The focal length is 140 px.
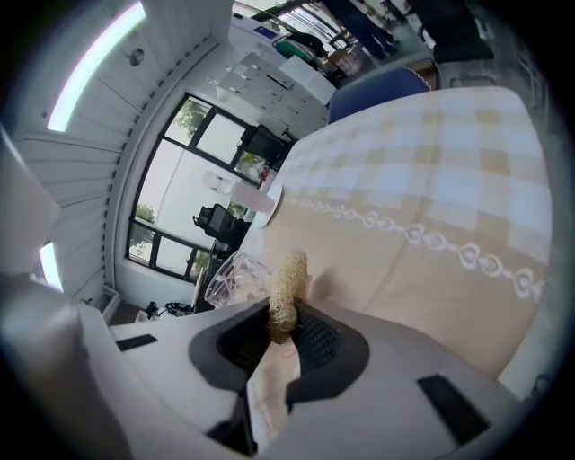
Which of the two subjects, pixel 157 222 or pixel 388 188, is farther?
pixel 157 222

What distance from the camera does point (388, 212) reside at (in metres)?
0.119

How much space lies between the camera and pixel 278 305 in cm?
9.2

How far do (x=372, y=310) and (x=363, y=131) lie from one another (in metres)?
0.267

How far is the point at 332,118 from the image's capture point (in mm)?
305

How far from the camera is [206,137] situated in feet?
6.194

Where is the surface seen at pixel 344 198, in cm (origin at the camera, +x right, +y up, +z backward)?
(8.5, 4.9, -17.8)

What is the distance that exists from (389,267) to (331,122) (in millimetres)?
410

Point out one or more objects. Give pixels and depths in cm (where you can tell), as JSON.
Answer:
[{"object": "cup", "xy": [235, 278]}, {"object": "straw-coloured loofah scrubber", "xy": [290, 285], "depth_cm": 11.0}]

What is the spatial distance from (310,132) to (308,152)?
6.652ft

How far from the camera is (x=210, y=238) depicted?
2547 mm

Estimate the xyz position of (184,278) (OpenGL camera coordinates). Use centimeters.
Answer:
(-222.8, -100.9, -255.9)

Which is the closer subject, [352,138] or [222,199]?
[352,138]

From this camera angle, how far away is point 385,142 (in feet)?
0.463

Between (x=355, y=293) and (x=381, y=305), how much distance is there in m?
0.028

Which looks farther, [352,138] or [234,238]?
[234,238]

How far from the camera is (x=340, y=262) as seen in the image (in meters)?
0.148

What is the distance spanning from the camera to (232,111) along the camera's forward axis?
5.727ft
